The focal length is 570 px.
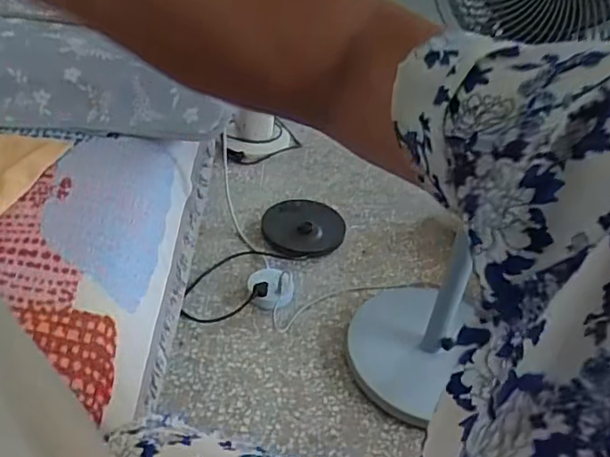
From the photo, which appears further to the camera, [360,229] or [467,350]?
[360,229]

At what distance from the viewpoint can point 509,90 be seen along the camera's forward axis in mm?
267

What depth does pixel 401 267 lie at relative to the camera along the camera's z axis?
4.404 ft

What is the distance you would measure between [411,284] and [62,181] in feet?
2.628

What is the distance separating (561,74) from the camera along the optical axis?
25.8 cm

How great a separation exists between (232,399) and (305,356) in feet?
0.561

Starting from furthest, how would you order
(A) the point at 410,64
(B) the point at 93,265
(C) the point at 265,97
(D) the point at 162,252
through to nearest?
(D) the point at 162,252
(B) the point at 93,265
(C) the point at 265,97
(A) the point at 410,64

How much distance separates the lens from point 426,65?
30.0cm

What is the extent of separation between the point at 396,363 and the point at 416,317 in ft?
0.344

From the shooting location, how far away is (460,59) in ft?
0.950

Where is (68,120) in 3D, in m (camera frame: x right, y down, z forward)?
(-0.358, -0.164, 0.859)

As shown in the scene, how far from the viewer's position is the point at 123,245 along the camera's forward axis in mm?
717

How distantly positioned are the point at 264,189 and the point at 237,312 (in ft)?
1.439

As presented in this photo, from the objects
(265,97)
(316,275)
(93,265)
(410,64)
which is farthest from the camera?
(316,275)

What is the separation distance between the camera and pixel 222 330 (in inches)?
45.41

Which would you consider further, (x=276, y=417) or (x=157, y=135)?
(x=276, y=417)

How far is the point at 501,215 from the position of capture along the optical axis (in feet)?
0.861

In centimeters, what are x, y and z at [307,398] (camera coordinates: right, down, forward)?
(0.5, 31.4, 104.7)

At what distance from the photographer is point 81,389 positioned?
564mm

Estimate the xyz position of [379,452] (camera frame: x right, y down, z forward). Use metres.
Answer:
(0.129, 0.387, 0.978)

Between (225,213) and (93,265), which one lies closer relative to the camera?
(93,265)

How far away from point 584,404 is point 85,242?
1.945 ft

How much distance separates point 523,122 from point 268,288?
0.986 m
